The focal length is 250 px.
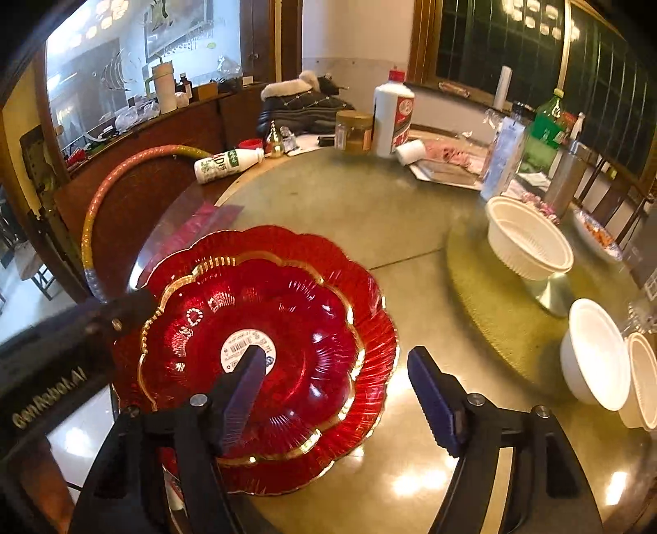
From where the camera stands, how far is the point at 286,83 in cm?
46.0

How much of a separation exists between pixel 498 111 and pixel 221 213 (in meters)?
1.598

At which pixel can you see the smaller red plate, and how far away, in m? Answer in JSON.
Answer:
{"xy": [263, 329], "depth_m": 0.191}

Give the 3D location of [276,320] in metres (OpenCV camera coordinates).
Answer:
(-0.047, 0.030, 0.195)

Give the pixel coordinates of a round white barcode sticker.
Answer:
(236, 349)

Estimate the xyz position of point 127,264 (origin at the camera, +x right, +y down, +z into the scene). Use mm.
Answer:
(-888, -79, 807)

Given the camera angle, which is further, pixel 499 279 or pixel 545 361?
pixel 499 279

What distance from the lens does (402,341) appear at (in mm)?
236

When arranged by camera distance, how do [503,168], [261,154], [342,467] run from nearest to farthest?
[342,467] → [503,168] → [261,154]

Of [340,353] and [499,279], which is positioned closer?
[340,353]

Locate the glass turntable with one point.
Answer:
(496,308)

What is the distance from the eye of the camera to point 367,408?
128 mm

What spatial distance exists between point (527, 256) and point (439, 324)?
0.421 feet

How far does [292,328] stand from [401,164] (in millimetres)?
410

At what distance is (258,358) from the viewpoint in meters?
0.108

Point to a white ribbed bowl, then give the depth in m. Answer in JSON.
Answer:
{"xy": [530, 242], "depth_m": 0.299}

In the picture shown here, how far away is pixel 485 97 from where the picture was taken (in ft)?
3.363

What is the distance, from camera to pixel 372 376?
142mm

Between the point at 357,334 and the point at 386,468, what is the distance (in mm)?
117

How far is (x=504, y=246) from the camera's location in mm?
244

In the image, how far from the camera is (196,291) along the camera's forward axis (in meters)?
0.190
